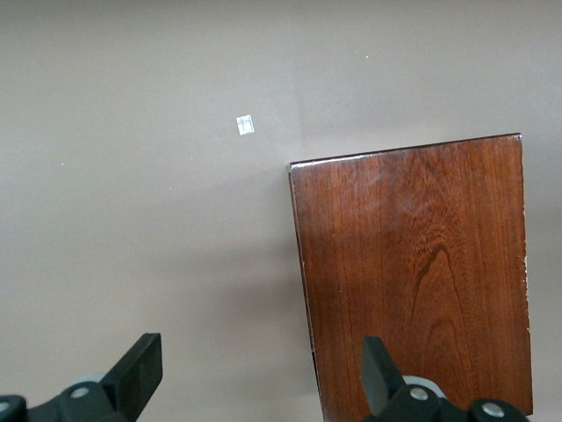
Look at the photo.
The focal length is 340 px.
The Euclidean distance from the gripper fingertips to the box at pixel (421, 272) is 10.9 inches.
